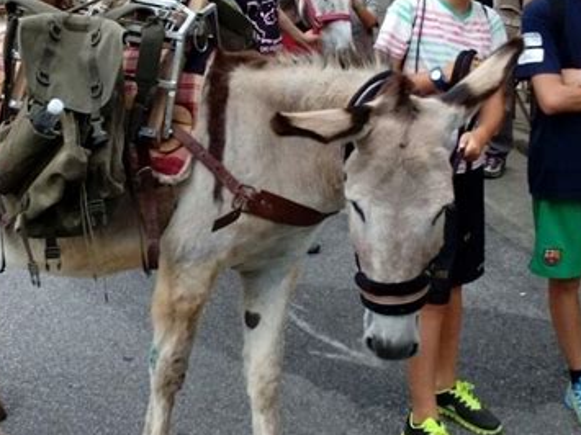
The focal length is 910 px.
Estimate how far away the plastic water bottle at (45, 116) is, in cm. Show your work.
Edge pixels: (49, 99), (49, 136)
Actual size ≈ 10.5 cm
Apparent size = 136 − 99 = 37 px
Depth = focal length × actual size / apparent size = 910 × 10.5 / 37 = 258.2 cm
